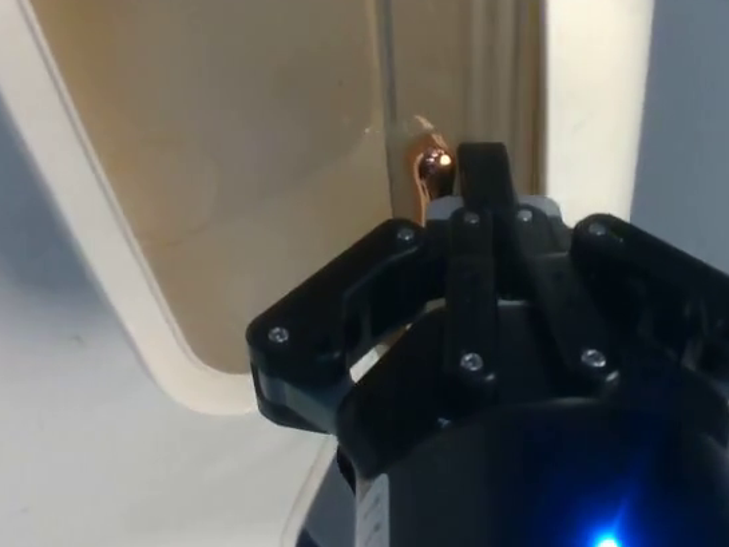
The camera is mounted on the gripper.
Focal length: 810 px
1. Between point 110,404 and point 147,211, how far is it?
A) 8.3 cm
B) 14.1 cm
B
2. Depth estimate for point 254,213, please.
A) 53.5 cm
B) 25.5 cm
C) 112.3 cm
A
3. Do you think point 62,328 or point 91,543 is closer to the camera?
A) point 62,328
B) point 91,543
A
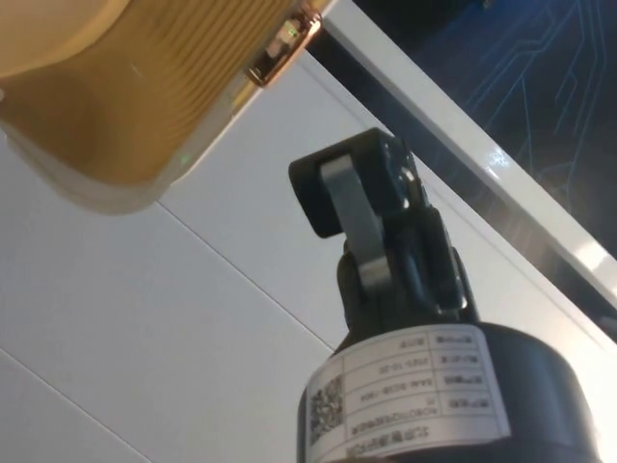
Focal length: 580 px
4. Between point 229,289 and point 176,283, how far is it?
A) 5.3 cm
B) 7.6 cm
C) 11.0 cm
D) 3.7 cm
C
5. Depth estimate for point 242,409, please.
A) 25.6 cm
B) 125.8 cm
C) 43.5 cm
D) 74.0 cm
B
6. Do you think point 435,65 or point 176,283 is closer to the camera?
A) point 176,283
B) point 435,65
A
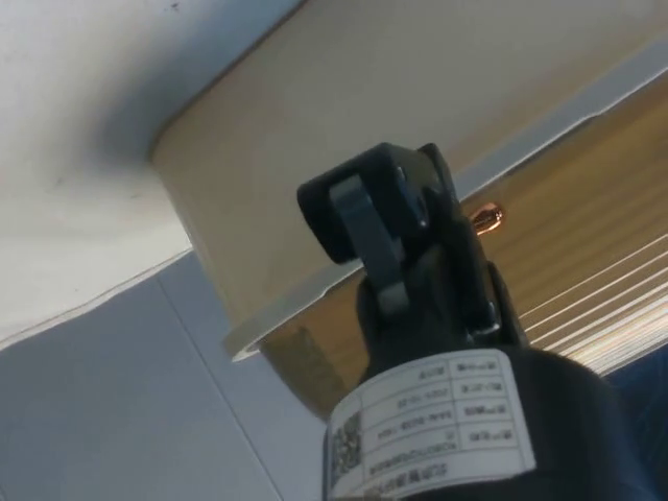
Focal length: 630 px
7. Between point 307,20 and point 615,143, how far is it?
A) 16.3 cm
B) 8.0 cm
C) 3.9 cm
A
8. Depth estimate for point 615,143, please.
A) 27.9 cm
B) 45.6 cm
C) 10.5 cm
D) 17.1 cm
A
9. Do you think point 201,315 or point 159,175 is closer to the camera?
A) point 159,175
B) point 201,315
A
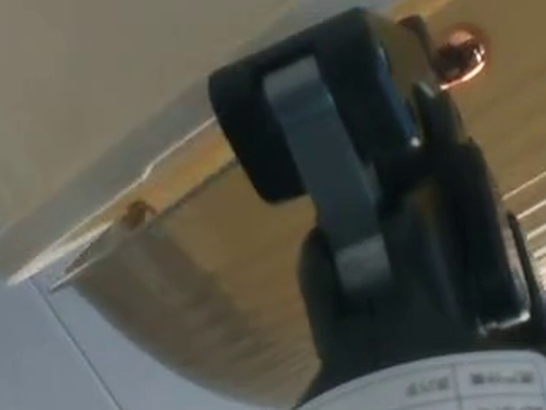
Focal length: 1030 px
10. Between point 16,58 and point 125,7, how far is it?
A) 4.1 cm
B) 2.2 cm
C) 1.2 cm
A
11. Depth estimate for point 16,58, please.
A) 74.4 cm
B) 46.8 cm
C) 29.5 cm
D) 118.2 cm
C
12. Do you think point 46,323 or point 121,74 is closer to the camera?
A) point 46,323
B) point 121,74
B
